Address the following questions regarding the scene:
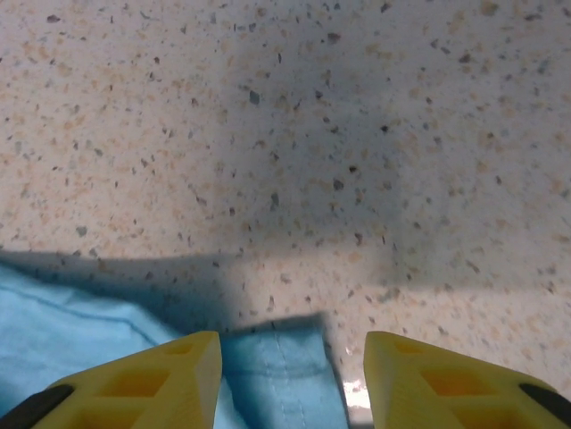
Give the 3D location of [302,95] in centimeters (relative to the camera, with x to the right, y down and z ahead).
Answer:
(0.5, -3.6, 10.3)

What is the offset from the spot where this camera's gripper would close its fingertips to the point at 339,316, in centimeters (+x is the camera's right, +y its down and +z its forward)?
(1.6, -0.2, 2.1)

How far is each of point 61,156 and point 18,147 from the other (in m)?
0.017

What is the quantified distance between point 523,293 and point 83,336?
15.3 cm

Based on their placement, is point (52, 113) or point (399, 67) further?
point (52, 113)

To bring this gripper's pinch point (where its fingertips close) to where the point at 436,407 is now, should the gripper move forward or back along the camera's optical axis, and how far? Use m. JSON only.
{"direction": "back", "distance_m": 0.037}

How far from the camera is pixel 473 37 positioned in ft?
0.303

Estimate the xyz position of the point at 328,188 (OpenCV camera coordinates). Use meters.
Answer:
(0.013, -0.009, 0.107)

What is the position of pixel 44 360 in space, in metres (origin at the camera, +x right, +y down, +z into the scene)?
(-0.098, 0.057, 0.139)

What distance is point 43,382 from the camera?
0.141m

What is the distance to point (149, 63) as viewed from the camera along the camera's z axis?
4.28 inches

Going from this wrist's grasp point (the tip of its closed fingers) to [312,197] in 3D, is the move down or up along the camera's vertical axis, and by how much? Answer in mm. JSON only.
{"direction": "up", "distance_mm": 41}

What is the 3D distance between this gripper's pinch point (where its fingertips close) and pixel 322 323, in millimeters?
25

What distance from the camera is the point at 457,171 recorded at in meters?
0.100

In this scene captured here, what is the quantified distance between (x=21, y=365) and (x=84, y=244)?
0.064 metres

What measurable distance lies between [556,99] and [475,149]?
23 mm

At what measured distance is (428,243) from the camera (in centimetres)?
10.5

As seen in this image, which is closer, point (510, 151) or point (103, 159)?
point (510, 151)

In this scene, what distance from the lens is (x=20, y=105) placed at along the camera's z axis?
0.119m

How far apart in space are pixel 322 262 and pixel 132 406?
68 millimetres

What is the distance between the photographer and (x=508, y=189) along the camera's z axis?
9.8 cm

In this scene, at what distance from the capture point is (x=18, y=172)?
12.4 cm

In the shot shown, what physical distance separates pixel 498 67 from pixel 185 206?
10.0cm

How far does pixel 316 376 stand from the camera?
0.392 ft
